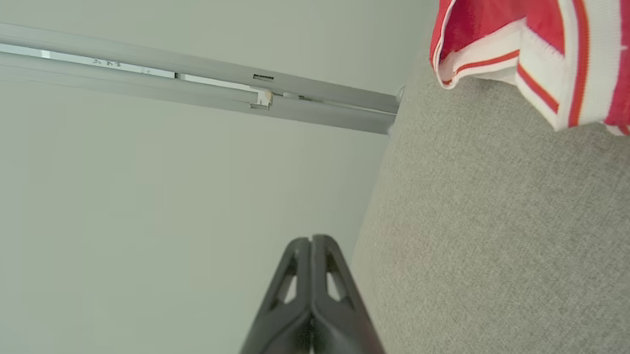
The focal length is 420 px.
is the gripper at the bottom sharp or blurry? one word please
blurry

The garment seen at <584, 15> or point <16, 89>, farther from camera?
point <16, 89>

What's the camera's distance to point <32, 80>? A rough figure will do.
53 cm

which one is more distant point <492, 59> or point <570, 61>
point <492, 59>

Which has more distance from the camera: point <501, 336> or point <18, 96>?
point <18, 96>

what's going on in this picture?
a gripper's dark fingers point toward a grey, fabric-like surface with some red and white striped cloth on it, next to a pale panel with a metal track along it.

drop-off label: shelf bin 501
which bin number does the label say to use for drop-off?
the label says to use shelf bin 501.

